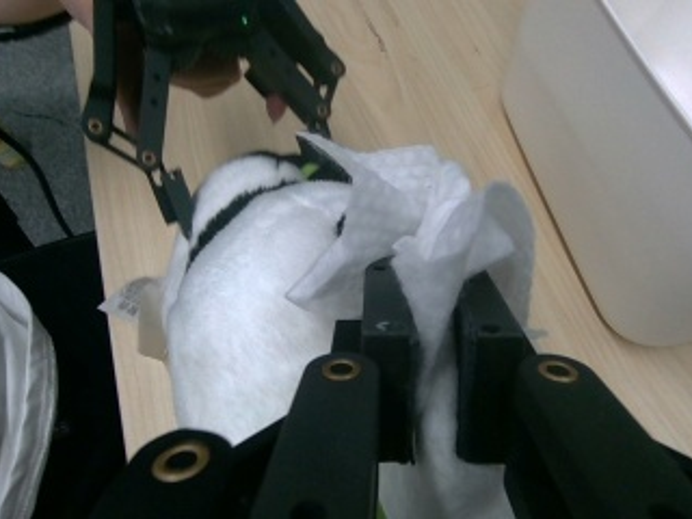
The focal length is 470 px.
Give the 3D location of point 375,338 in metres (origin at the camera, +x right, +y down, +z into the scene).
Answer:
(0.005, 0.013, 0.076)

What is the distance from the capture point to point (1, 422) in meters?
0.33

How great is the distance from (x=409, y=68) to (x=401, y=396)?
39.0 cm

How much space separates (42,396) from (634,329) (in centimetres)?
41.1

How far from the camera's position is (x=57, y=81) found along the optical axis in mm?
1318

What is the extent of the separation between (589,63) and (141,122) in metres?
0.23

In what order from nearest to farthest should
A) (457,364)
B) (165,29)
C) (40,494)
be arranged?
1. (457,364)
2. (165,29)
3. (40,494)

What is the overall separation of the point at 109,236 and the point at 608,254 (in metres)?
0.34

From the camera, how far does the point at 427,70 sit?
1.348 ft

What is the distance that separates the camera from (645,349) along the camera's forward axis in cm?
29.5

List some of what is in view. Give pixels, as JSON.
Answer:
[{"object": "white wipe", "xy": [424, 221]}]

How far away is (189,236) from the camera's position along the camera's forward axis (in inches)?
8.20

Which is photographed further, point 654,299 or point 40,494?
point 40,494

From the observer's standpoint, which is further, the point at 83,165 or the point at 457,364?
the point at 83,165

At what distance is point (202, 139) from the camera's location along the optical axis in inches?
15.03

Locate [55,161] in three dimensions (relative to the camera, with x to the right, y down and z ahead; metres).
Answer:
(-0.715, -0.243, 1.199)

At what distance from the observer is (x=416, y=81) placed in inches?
15.98

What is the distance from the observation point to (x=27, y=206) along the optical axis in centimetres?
114.8
